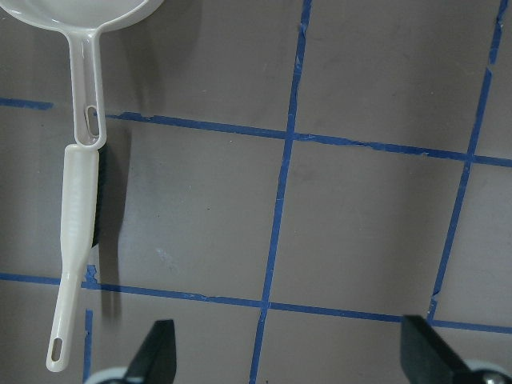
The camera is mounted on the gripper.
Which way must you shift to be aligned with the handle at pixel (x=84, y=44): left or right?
I'd say left.
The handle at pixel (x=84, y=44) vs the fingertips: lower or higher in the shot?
In the shot, the handle at pixel (x=84, y=44) appears higher than the fingertips.
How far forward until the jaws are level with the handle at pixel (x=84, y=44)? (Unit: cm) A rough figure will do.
Roughly 24 cm.
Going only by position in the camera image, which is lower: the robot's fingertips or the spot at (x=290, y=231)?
In the camera image, the robot's fingertips appear lower than the spot at (x=290, y=231).
